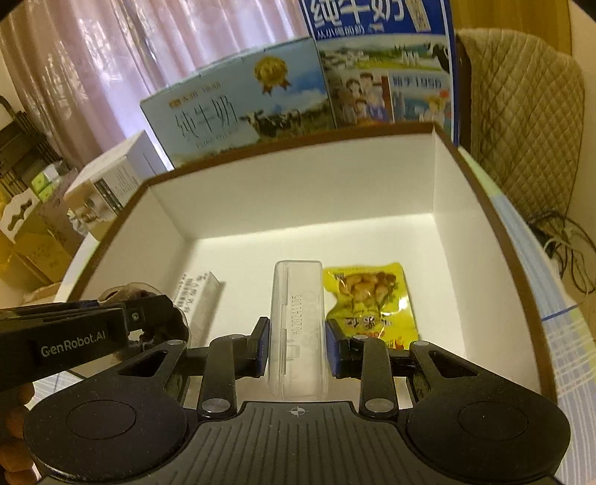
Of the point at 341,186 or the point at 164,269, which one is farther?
the point at 164,269

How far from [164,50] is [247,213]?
1.238 m

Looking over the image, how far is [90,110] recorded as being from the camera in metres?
1.081

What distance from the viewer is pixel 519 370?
97 mm

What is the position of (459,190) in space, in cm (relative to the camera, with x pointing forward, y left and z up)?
(19.0, -12.9, 5.4)

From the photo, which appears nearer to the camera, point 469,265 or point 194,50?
point 469,265

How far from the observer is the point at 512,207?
271mm

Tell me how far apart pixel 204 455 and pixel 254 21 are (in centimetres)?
139.4

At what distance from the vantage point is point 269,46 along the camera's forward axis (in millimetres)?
305

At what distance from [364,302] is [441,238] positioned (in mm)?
118

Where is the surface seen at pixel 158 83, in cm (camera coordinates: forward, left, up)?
(104.4, 67.8, 85.4)

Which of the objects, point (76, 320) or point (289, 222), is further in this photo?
point (289, 222)

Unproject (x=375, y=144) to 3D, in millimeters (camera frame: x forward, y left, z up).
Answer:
(244, -75, 109)

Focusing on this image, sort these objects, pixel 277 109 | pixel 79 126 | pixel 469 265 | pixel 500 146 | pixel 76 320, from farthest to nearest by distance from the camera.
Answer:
pixel 79 126 → pixel 500 146 → pixel 277 109 → pixel 469 265 → pixel 76 320

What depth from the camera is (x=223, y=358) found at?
8.1cm

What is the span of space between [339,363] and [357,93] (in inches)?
17.12

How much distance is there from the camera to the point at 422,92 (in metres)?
0.332

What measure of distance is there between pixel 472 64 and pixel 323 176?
0.380m

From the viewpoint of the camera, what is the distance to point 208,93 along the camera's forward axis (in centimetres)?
33.9

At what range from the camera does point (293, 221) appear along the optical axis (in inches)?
13.13

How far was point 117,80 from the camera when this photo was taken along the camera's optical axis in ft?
3.269

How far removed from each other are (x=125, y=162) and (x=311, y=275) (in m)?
0.427

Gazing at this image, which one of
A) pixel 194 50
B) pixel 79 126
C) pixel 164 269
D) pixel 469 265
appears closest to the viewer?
pixel 469 265
